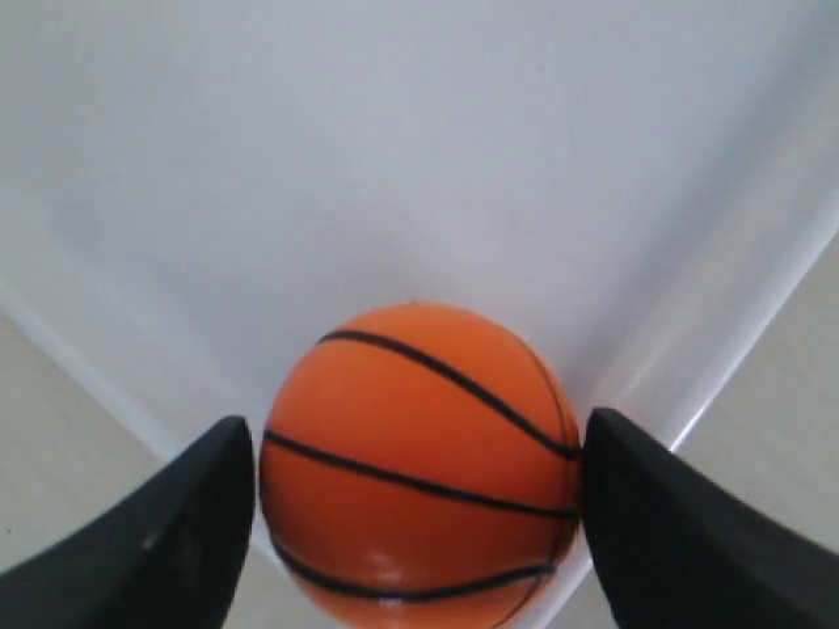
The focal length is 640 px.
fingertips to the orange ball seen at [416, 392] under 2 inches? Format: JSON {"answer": true}
